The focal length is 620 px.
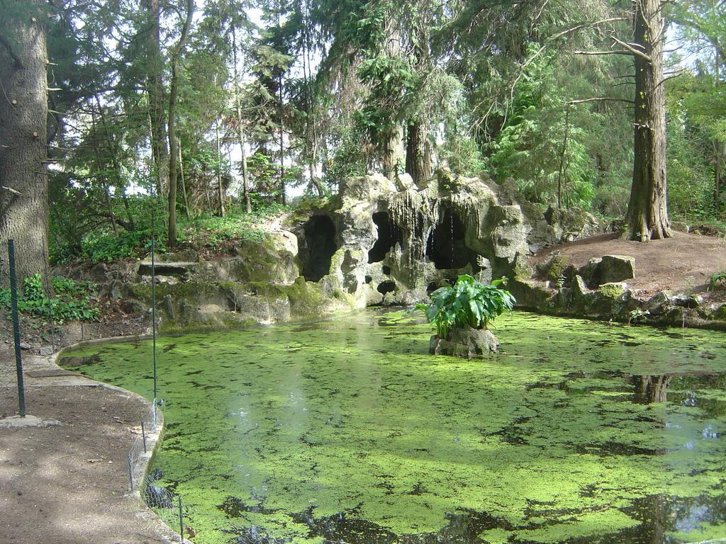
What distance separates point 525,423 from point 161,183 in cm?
1150

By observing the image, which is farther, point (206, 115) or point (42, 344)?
point (206, 115)

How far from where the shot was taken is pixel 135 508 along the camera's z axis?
3.28 metres

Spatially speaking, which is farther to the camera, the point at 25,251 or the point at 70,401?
the point at 25,251

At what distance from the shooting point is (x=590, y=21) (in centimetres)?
1216

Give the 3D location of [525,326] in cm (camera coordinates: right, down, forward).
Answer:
(257, 87, 987)

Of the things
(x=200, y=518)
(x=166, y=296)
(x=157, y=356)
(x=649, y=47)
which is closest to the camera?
(x=200, y=518)

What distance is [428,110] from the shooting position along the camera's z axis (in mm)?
13969

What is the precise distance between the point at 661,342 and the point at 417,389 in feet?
13.2

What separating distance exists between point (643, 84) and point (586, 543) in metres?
11.7

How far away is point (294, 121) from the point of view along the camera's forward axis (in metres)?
20.9

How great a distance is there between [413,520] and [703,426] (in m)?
2.82

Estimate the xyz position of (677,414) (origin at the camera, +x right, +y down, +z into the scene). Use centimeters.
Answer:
(262, 119, 519)

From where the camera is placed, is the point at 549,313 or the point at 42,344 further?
the point at 549,313

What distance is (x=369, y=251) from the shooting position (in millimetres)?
15125

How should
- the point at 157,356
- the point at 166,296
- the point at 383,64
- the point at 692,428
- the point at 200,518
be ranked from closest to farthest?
the point at 200,518, the point at 692,428, the point at 157,356, the point at 166,296, the point at 383,64

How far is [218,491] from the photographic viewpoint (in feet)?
12.6

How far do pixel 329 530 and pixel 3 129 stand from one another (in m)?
8.87

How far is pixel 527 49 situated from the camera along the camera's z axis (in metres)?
16.7

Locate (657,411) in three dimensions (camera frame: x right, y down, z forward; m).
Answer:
(2.49, 1.18, 5.28)

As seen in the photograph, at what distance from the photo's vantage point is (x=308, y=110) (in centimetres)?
2091

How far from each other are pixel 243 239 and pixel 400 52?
712cm

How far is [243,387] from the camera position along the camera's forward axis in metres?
6.44
